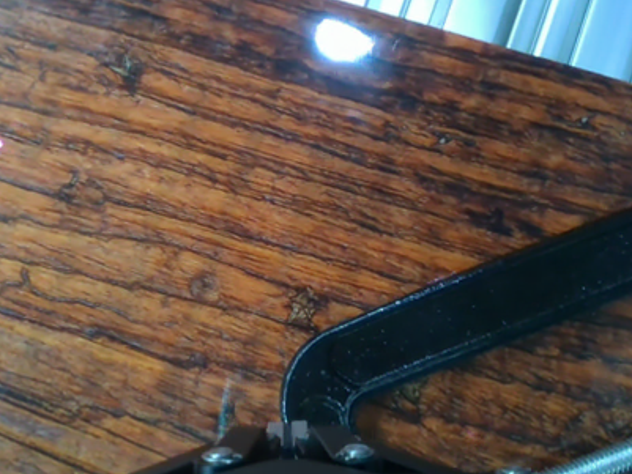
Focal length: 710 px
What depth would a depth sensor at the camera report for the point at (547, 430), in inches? About 16.4 inches.
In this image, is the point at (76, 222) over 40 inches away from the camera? No.
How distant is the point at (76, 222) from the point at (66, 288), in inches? About 1.5 inches.
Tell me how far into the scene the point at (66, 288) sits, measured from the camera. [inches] About 16.2 inches.
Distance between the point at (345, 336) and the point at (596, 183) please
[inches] About 6.9 inches.
